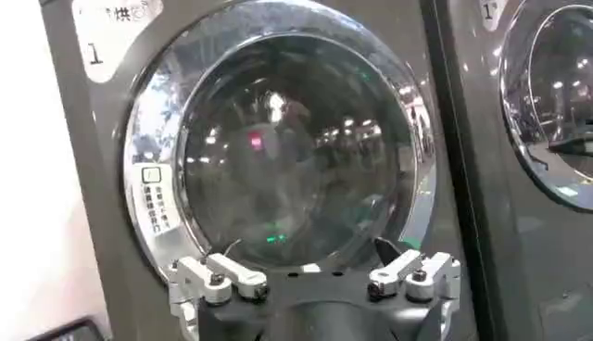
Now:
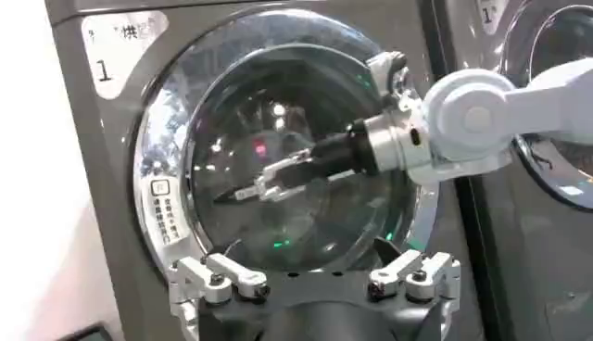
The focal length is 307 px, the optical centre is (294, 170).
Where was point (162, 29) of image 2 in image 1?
[156, 12]
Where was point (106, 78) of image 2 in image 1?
[96, 61]
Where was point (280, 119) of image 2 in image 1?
[276, 112]
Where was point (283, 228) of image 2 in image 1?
[278, 222]
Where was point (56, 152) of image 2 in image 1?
[47, 142]
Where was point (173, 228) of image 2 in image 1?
[164, 217]
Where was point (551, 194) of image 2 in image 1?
[548, 194]
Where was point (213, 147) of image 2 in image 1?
[206, 139]
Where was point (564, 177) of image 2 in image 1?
[561, 178]
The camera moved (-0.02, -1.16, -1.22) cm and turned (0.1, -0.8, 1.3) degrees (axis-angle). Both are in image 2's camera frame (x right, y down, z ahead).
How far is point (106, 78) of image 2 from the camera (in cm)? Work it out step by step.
Same point in image 1: (96, 61)
Lens distortion: small
With the camera's turn undone = (96, 61) rotated by (-0.1, 0.8, -1.3) degrees = (100, 67)
Disparity in y = 67 - 78 = -11 px
Pixels from centre = 67 - 170 = -103 px
Depth = (focal length · move down - pixels from centre · move ahead) / disparity = (307 · (-1.16) - (-103) · (-1.22)) / (-11) = (-356.12 - 125.66) / (-11) = -481.78 / (-11) = 43.8 cm
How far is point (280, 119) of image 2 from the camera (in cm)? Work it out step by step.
Same point in image 1: (276, 112)
Lens distortion: small
With the camera's turn undone = (276, 112) rotated by (-0.1, 0.8, -1.3) degrees = (279, 113)
Disparity in y = 113 - 119 = -6 px, too small to triangulate
Depth by eye ≈ 55.6 cm
